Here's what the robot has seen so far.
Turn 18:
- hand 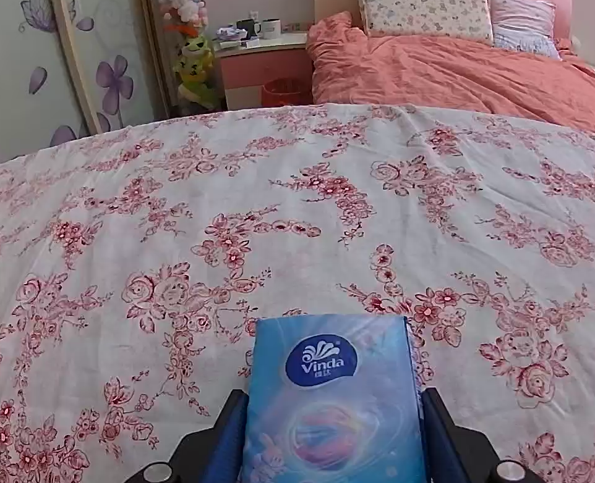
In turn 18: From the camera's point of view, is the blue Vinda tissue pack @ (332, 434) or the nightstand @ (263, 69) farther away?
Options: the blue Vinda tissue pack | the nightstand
the nightstand
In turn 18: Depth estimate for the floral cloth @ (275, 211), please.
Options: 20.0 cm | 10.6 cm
20.0 cm
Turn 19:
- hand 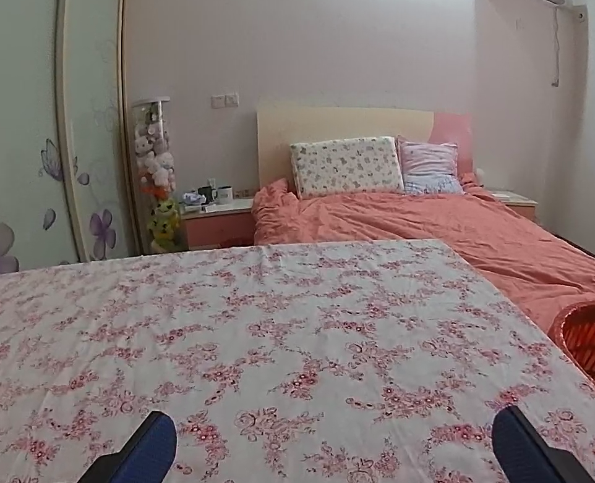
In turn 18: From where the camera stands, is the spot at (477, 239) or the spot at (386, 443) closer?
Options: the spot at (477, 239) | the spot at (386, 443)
the spot at (386, 443)
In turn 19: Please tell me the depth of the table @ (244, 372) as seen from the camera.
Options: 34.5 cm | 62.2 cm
34.5 cm
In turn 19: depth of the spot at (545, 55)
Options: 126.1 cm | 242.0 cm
242.0 cm
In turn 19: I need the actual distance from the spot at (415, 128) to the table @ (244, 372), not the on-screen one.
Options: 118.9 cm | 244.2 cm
244.2 cm
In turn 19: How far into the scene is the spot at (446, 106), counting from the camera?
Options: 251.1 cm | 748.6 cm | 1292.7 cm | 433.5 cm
251.1 cm
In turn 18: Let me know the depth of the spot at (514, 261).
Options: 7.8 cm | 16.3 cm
16.3 cm
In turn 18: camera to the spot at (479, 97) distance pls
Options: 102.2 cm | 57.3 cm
102.2 cm
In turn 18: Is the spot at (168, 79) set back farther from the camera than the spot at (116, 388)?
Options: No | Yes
Yes
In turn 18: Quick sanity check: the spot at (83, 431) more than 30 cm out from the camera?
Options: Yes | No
No
